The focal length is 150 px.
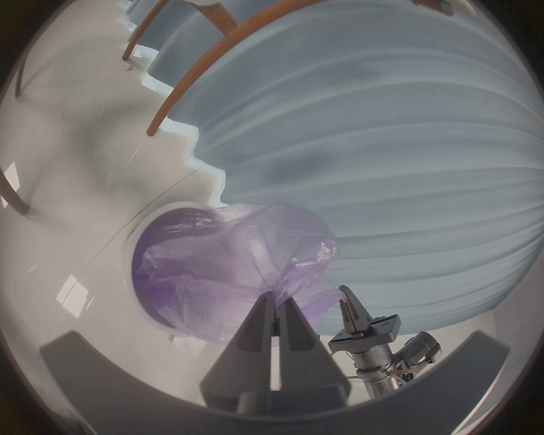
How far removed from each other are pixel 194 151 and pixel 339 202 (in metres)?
0.528

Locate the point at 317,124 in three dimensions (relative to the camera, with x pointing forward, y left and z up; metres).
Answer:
(0.325, -0.115, 0.237)

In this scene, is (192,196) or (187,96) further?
(192,196)

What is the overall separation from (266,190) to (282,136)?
0.167 m

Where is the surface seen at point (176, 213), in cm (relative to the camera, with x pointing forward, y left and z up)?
(21.4, 15.6, 0.7)

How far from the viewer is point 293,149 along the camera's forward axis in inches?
16.70

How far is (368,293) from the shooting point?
66.7cm

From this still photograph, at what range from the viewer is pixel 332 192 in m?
0.430

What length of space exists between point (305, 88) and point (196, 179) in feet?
1.481

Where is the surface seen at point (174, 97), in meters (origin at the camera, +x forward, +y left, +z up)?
(0.237, 0.226, 0.277)

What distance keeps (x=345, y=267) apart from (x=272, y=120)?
25.05 inches

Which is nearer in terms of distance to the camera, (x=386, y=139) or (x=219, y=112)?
(x=386, y=139)

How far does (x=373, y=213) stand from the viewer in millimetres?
420

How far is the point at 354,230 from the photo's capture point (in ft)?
1.481

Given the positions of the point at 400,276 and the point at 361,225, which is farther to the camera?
the point at 400,276

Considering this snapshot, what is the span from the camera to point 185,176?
45.7cm

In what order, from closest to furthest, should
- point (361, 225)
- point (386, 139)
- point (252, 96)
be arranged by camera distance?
point (386, 139) → point (252, 96) → point (361, 225)

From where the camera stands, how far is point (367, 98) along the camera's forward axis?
0.225m

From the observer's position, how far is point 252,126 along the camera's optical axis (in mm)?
339

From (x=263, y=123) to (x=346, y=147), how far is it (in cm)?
23.4

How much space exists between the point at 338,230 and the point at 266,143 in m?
0.365

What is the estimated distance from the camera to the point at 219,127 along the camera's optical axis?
1.332ft

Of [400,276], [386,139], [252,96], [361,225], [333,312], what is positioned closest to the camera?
[386,139]
